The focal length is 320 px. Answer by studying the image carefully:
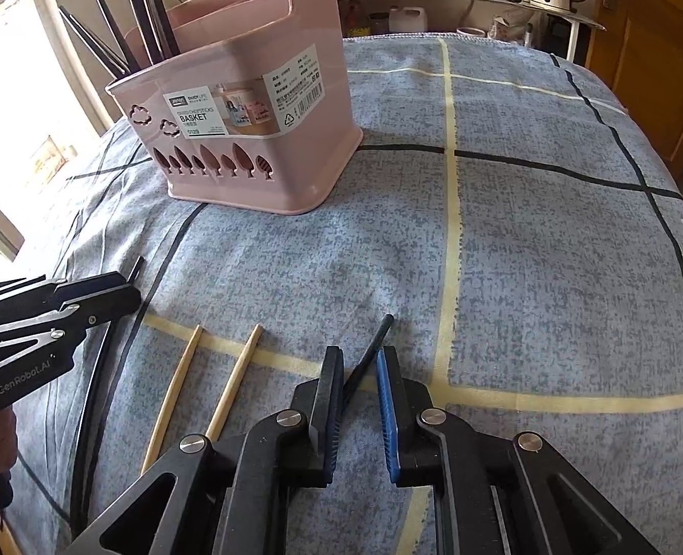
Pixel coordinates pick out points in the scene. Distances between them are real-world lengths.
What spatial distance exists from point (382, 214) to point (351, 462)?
123 millimetres

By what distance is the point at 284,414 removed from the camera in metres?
0.080

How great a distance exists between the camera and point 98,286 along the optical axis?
153 millimetres

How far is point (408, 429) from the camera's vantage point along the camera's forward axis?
0.245ft

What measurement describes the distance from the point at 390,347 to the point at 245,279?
0.085 metres

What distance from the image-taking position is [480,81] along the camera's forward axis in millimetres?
252

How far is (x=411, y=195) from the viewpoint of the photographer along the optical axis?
0.564 ft

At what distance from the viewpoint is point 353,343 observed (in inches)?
5.18

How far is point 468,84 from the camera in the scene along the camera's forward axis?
248 mm

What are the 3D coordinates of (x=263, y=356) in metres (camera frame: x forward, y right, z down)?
(0.136, -0.035, 0.036)

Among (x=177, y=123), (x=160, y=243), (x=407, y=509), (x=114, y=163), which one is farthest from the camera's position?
(x=114, y=163)

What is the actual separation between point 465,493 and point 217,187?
21.0 centimetres

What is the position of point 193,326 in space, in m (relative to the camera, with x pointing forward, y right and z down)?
(0.151, -0.078, 0.025)

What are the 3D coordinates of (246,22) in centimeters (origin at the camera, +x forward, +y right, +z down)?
(12.3, -5.4, -13.8)

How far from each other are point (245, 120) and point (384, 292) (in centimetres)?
10.7

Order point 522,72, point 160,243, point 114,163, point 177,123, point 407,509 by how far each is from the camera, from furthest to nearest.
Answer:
point 114,163
point 522,72
point 160,243
point 177,123
point 407,509

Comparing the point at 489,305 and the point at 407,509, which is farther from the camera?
the point at 489,305

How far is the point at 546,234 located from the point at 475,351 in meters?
0.080

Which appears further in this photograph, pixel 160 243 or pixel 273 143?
pixel 160 243

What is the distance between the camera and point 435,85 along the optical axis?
0.826 feet

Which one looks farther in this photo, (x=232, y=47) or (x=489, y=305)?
(x=489, y=305)

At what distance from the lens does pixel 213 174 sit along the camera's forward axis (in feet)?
0.612

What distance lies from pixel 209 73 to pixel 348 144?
110mm
